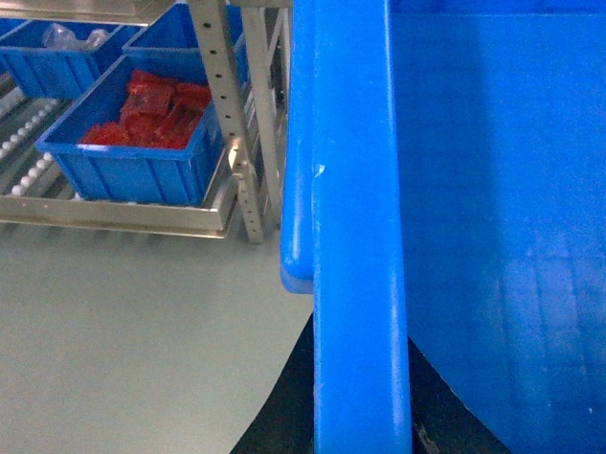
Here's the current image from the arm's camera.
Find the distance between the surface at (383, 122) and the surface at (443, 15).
Approx. 25.0 cm
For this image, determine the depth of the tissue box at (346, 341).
I can't answer that: there isn't a tissue box in the photo.
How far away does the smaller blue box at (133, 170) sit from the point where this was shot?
Approx. 88.9 cm
